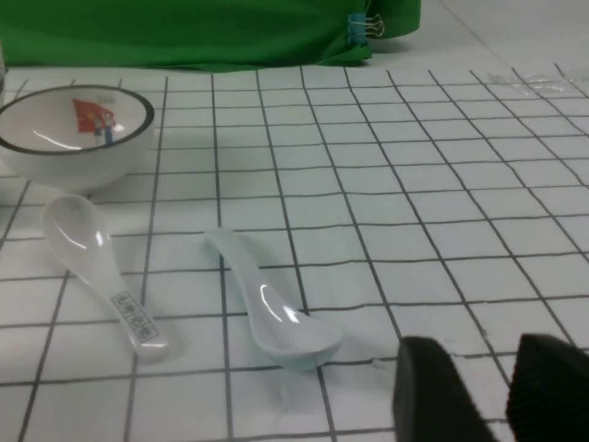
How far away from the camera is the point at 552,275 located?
0.364 metres

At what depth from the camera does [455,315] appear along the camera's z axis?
0.330 metres

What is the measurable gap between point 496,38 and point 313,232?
505 millimetres

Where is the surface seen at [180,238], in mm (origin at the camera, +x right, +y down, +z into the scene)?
(-78, 12, 376)

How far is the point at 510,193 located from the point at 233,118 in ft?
0.832

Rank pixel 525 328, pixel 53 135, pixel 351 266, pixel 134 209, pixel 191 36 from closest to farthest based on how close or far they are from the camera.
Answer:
pixel 525 328
pixel 351 266
pixel 134 209
pixel 53 135
pixel 191 36

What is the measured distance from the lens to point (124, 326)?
29.9 centimetres

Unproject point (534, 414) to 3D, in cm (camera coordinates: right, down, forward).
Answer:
(4.2, 3.4, 10.0)

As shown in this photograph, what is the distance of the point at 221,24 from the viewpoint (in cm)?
60.7

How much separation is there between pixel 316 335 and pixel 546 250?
181 millimetres

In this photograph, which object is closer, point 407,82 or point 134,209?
point 134,209

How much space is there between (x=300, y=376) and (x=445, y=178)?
236 mm

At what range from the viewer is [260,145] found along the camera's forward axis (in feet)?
1.599

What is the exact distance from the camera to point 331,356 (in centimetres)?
29.9

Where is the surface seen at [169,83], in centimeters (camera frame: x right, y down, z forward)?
(-13.2, -14.5, 58.7)

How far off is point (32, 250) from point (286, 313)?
17.4cm

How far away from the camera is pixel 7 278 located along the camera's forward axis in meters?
0.337

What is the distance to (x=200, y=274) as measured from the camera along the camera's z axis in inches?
13.70

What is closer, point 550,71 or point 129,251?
point 129,251

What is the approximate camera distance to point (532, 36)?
761 millimetres

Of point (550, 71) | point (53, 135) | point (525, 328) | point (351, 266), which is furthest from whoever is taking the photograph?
point (550, 71)

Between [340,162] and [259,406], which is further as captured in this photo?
[340,162]

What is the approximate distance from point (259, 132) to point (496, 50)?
1.221 feet
